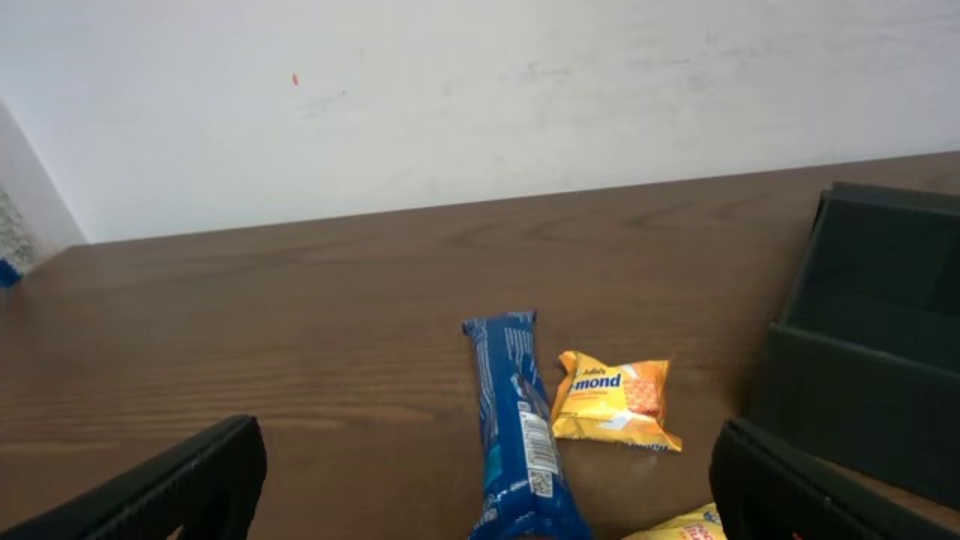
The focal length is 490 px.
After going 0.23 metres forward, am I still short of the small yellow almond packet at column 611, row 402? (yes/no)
No
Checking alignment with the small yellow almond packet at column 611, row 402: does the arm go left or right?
Right
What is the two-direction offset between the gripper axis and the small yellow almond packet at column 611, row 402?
Right: 0.073 metres, down: 0.117 metres
